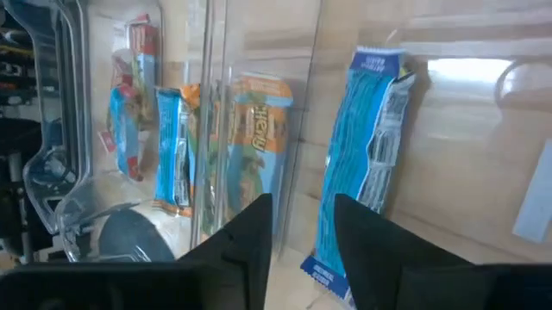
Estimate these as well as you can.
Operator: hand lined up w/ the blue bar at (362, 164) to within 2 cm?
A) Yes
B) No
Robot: B) No
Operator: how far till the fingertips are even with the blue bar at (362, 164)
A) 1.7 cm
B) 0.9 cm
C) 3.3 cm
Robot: C) 3.3 cm
